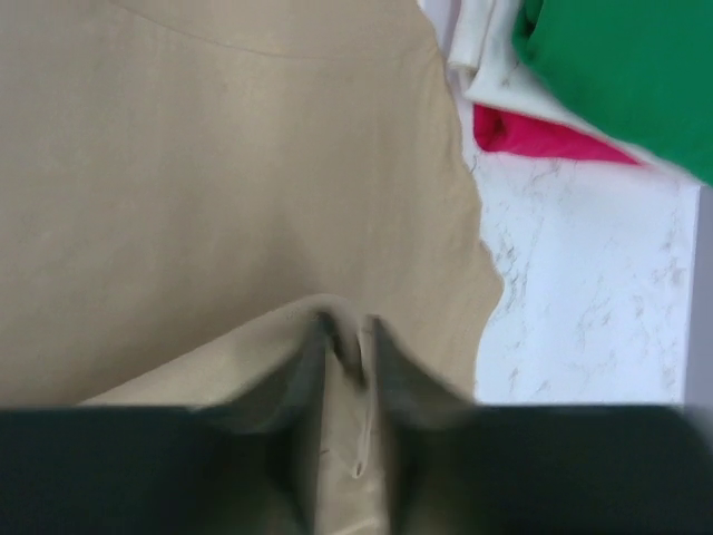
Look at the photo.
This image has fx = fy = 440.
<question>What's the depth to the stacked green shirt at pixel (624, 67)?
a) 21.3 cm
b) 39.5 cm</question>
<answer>a</answer>
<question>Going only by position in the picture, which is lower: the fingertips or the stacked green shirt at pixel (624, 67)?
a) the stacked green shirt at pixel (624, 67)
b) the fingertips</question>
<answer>b</answer>
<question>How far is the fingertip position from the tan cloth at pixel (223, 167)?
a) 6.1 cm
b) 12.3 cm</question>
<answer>b</answer>
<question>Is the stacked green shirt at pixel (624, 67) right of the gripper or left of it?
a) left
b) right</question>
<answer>b</answer>
